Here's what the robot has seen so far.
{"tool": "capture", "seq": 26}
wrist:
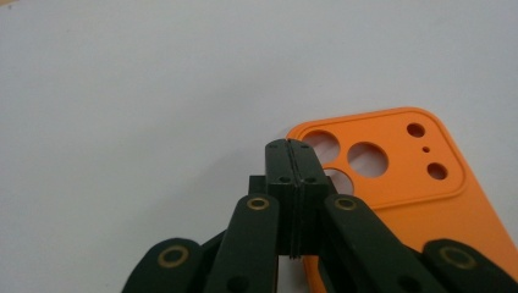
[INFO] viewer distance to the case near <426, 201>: 3.9 inches
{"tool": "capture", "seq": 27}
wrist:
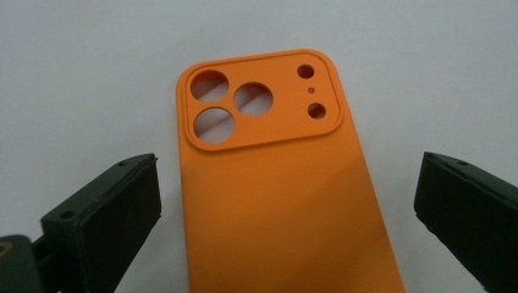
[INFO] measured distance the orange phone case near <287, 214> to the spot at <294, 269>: 0.8 inches
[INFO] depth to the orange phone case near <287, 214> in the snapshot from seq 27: 4.0 inches
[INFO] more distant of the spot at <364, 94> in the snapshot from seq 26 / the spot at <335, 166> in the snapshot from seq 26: the spot at <364, 94> in the snapshot from seq 26
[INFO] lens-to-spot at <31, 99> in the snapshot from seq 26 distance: 6.4 inches
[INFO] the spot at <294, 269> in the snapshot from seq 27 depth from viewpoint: 3.7 inches
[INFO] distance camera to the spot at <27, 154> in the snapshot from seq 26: 5.6 inches
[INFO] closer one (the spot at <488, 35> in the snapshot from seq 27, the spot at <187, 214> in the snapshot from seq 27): the spot at <187, 214> in the snapshot from seq 27
